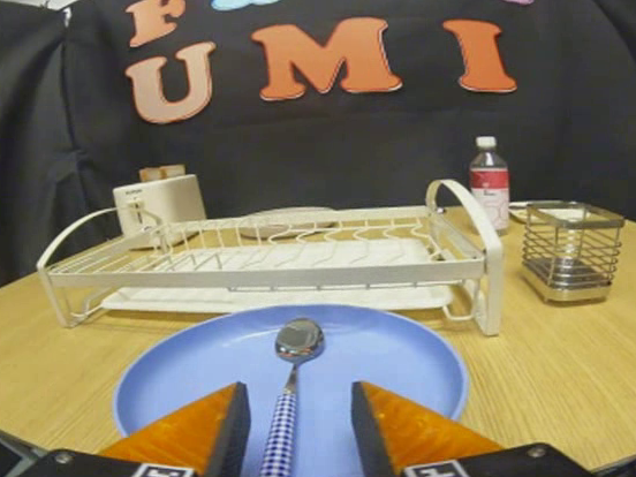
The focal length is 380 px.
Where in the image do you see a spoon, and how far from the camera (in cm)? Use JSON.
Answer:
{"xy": [287, 394], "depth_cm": 20.4}

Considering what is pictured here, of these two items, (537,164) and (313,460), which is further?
(537,164)

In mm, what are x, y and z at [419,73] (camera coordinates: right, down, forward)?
(247, -449, 792)

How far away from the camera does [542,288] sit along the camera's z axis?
0.988ft

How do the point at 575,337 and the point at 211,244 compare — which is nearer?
the point at 575,337

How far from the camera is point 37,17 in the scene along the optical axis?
30.64 inches

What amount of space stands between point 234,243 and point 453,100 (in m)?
0.623

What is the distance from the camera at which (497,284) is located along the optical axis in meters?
0.243

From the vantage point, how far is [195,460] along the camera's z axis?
81 mm

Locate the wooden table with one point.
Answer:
(612,371)

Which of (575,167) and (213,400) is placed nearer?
(213,400)

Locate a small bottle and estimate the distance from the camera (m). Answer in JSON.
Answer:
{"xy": [490, 181], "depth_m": 0.524}

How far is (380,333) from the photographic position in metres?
0.263

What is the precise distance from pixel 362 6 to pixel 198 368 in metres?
0.944

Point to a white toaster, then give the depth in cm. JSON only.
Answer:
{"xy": [160, 204], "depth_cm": 67.3}

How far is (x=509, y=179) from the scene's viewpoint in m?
0.826

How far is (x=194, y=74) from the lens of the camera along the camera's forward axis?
0.878 m

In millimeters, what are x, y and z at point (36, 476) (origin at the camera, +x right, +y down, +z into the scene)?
(-65, 63, 51)

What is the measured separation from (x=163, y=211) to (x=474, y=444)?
696 millimetres

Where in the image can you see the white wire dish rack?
[278, 262]

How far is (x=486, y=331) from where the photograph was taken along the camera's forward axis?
256 mm

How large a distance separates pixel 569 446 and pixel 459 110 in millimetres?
845

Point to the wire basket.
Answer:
(572, 250)
